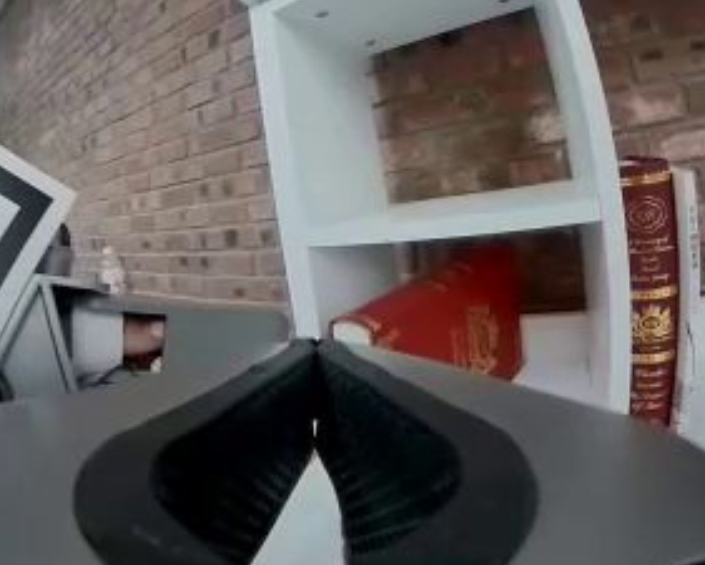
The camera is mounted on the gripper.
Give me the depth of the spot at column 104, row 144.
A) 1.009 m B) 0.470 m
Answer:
A
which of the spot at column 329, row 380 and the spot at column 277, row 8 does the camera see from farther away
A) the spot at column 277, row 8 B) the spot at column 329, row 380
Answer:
A
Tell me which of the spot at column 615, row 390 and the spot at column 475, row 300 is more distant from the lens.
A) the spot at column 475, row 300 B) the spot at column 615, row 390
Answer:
A
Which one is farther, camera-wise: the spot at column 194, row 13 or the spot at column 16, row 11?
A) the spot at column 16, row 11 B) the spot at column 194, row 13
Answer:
A
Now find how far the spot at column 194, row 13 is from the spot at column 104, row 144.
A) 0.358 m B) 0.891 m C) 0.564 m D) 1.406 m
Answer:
C
